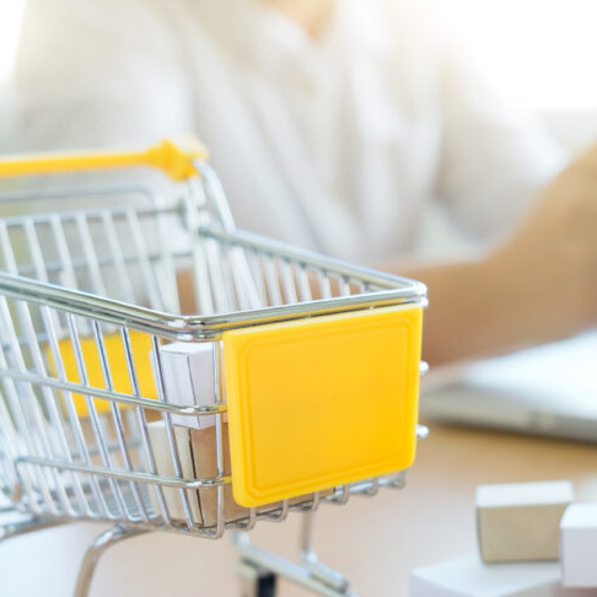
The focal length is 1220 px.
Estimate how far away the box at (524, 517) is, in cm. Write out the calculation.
Edges: (475, 498), (574, 498)
True span ≈ 2.4 cm
Span in the image = 574 - 475 = 99 px
Depth = focal length · true span / span in the image = 1220 · 2.4 / 99 = 29.6 cm
